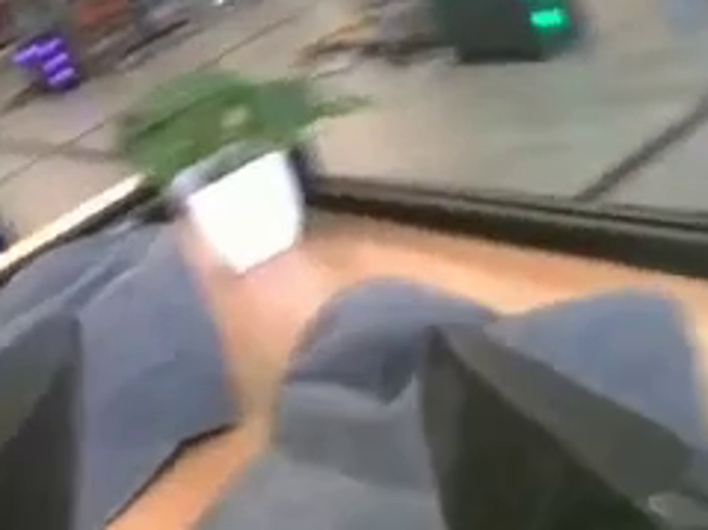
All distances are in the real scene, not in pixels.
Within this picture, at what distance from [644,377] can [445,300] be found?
115 millimetres

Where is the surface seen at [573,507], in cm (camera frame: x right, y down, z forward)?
(1.7, 1.9, 8.1)

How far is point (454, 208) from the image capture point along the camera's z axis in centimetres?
58.0

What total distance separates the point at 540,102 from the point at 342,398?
9.728 ft

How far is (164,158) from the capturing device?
60.1 cm

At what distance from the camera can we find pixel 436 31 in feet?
12.142

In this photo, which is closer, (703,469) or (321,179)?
(703,469)

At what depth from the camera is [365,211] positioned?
651 mm

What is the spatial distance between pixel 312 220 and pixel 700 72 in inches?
99.71

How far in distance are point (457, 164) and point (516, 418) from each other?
2960mm

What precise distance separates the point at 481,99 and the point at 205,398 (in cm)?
307.5

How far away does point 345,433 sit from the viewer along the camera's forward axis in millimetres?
350

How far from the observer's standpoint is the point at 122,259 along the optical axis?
0.503 m

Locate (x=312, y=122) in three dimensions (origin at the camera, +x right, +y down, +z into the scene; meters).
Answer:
(-0.028, -0.092, 0.623)

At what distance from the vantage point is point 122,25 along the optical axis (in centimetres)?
425.8

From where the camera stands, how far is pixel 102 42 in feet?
13.943

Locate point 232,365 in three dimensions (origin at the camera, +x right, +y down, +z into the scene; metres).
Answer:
(-0.069, 0.056, 0.538)

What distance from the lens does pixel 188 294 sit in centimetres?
48.5

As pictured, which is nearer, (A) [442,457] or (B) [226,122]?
(A) [442,457]

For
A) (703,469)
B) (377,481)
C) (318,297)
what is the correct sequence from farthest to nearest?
1. (318,297)
2. (377,481)
3. (703,469)

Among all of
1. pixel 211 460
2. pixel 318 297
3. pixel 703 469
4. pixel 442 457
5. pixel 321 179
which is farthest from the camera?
pixel 321 179

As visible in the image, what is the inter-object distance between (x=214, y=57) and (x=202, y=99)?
3807 millimetres

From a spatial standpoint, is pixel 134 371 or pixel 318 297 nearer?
pixel 134 371
